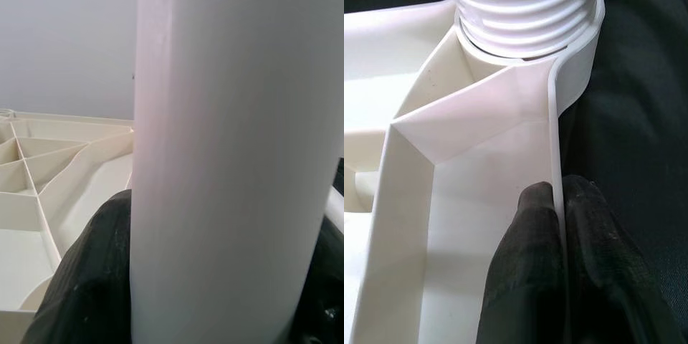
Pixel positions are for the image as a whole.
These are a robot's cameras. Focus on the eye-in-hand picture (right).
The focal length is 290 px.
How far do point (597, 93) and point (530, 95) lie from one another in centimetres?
3.1

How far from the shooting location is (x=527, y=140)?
0.470 feet

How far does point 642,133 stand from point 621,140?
10mm

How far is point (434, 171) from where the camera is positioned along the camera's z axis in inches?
6.06

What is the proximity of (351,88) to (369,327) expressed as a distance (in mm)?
145

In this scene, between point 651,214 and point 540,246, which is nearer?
point 540,246

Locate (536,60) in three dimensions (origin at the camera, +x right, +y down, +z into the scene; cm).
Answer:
(0.8, -4.4, 11.6)

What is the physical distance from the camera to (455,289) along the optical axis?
12.7cm

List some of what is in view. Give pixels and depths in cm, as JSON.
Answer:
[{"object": "ribbed collar", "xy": [529, 28], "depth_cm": 10.6}]

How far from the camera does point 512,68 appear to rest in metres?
0.115

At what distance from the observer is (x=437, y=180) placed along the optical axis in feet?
0.497

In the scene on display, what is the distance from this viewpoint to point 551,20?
10.7 centimetres

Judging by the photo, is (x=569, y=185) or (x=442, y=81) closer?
(x=569, y=185)

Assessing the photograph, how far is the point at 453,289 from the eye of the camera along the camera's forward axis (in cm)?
12.8

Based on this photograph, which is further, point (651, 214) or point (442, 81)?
point (442, 81)

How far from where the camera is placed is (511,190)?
0.454 ft

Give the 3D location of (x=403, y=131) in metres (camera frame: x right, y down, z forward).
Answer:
(-0.049, -0.018, 0.132)

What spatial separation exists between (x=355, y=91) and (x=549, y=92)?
137 millimetres
